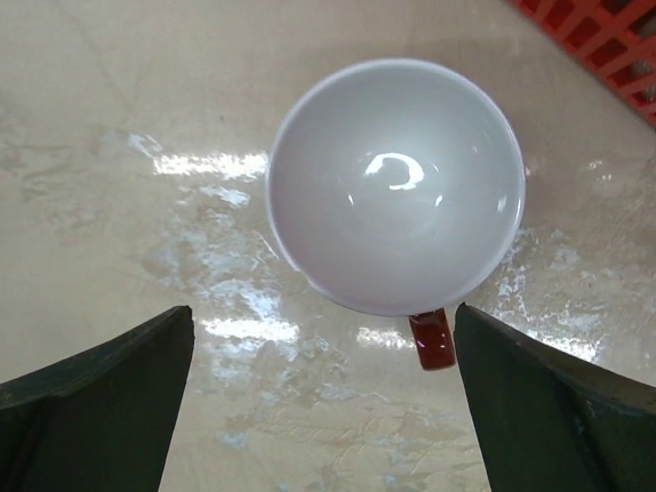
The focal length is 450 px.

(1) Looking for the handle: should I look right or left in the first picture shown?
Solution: right
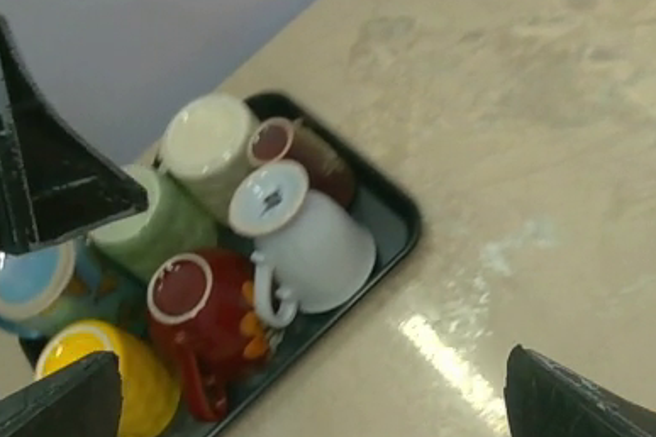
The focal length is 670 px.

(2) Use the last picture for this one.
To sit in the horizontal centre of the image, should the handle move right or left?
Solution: right
